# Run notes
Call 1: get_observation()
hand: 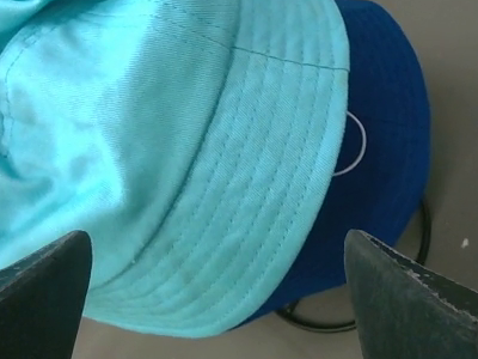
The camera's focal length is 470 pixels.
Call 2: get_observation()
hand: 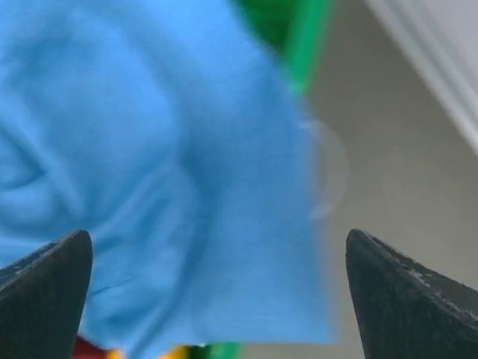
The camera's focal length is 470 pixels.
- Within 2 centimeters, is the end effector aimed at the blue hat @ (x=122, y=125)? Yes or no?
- no
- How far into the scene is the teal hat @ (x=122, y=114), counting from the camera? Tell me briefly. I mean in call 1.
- 16.5 centimeters.
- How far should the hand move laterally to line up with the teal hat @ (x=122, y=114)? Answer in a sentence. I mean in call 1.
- I'd say 3.4 centimeters to the left.
